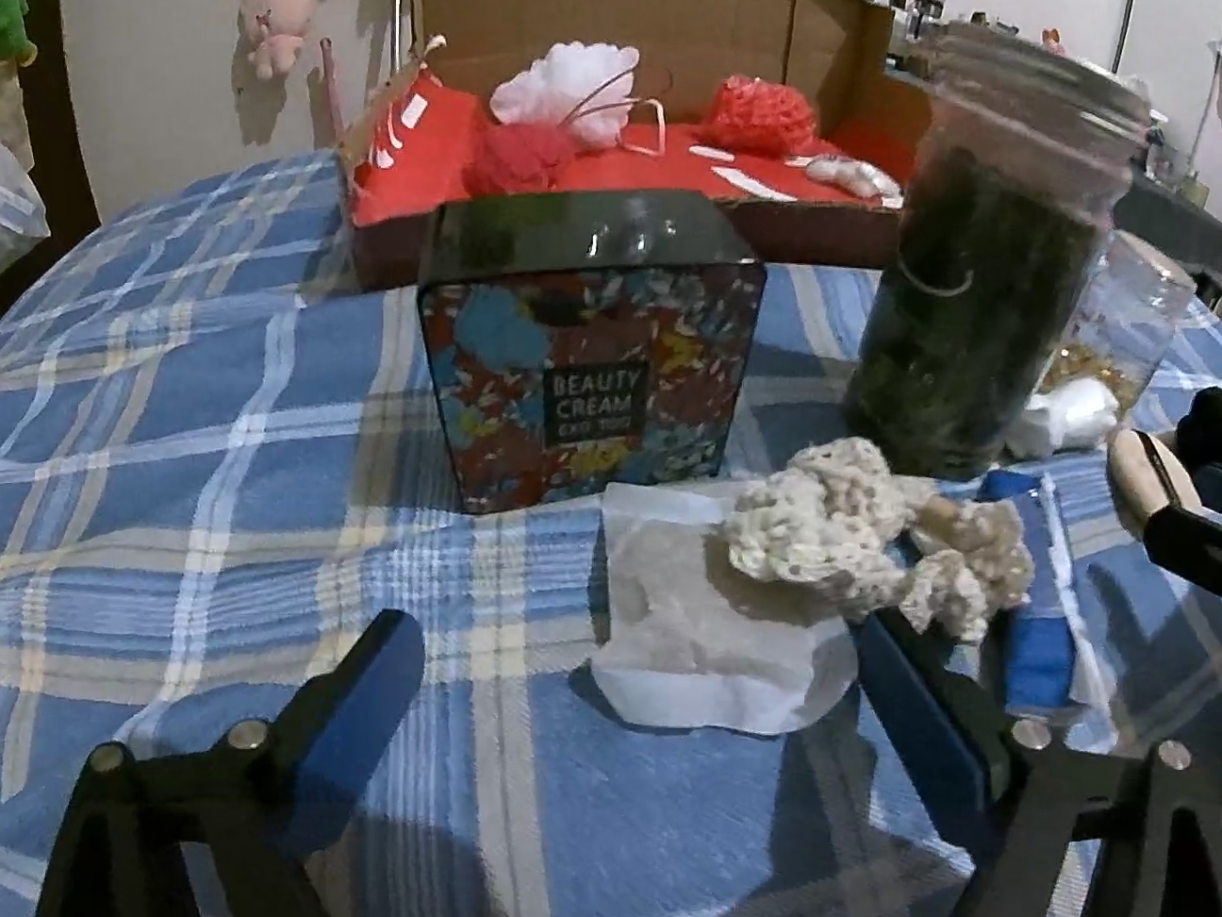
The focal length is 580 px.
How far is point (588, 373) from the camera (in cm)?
11.8
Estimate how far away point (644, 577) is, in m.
0.119
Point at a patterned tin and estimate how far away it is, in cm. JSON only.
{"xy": [592, 365], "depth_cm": 11.7}
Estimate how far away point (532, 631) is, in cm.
12.0
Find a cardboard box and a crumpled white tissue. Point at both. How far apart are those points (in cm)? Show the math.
Cardboard box: pixel (837, 36), depth ≈ 36.2 cm
Crumpled white tissue: pixel (694, 631), depth ≈ 10.9 cm
Difference in the image plane ≈ 40.6 cm
Depth difference = 36.2 - 10.9 = 25.3 cm
Distance = √(difference in the image plane² + depth difference²) = √(40.6² + 25.3²) = 47.8 cm
